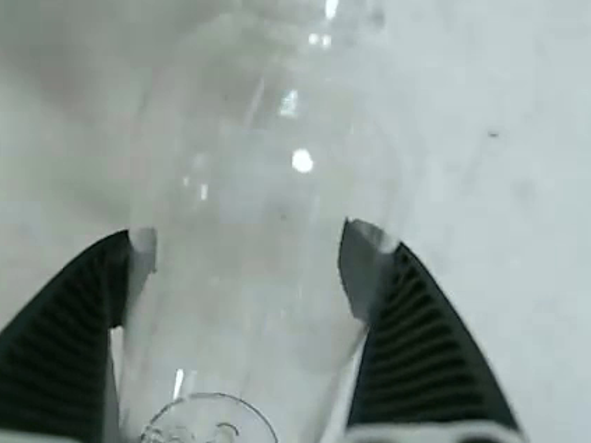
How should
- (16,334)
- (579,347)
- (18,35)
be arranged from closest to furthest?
1. (16,334)
2. (18,35)
3. (579,347)

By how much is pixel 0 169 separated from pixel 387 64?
10.0cm

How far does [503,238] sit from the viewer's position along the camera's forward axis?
163 millimetres

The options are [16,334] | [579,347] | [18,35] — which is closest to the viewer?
[16,334]

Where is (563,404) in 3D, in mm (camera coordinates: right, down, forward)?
(83, 56, 206)

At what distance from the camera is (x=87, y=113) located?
144mm

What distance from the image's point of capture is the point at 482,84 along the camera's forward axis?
0.441ft

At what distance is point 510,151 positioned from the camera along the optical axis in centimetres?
14.6

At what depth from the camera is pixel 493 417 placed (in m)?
0.10

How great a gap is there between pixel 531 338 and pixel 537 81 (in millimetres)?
84

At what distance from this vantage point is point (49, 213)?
166mm

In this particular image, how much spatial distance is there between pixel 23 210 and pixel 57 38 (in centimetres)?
5.5

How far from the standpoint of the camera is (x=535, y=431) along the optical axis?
21.6 cm

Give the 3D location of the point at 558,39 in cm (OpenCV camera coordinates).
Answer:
(5.2, -3.6, 12.7)

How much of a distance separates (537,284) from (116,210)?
11.3 cm

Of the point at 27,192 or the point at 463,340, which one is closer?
the point at 463,340

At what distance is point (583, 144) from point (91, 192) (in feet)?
0.39

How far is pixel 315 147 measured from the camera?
0.13 meters

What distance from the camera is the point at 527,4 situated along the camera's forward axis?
123mm

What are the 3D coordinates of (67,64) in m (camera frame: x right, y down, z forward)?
(-0.051, -0.035, 0.135)

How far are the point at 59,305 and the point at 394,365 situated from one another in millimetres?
58

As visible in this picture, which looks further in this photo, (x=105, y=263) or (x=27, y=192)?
(x=27, y=192)
